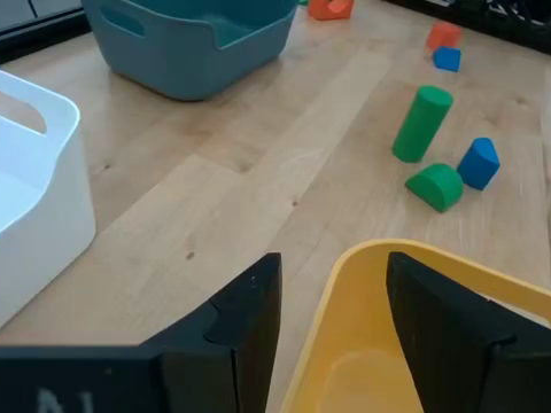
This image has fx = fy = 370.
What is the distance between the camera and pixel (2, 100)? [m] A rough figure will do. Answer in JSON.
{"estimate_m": 0.31}
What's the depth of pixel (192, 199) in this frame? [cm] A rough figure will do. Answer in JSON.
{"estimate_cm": 26}
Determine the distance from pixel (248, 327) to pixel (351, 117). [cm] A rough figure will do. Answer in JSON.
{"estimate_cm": 33}
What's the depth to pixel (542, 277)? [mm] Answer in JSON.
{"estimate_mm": 249}
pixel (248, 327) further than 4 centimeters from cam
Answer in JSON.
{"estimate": true}
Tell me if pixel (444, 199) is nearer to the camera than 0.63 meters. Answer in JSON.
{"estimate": true}
